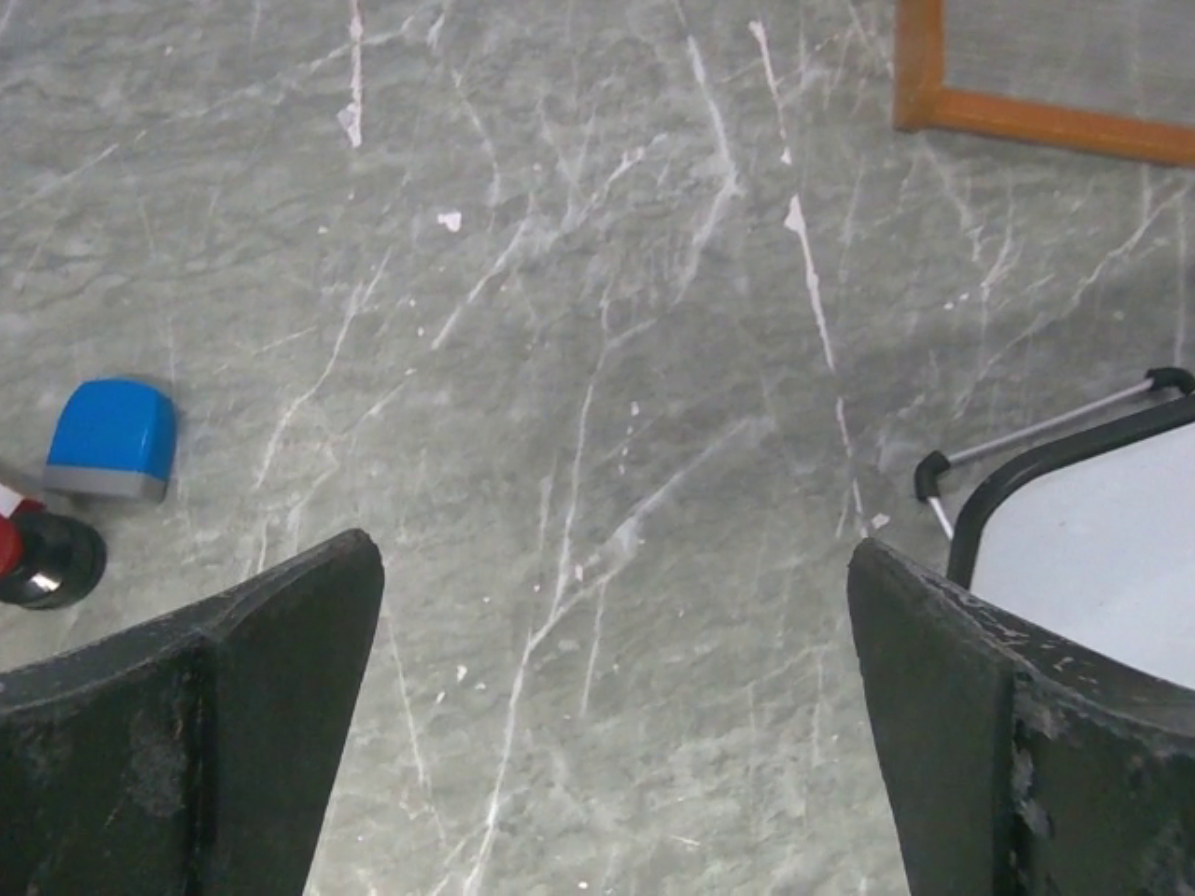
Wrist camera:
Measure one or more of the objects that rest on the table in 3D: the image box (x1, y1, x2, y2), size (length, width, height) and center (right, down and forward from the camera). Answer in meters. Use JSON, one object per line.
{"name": "blue whiteboard eraser", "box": [43, 379, 177, 502], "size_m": [0.051, 0.047, 0.022], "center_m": [-0.212, -0.002, 0.371]}

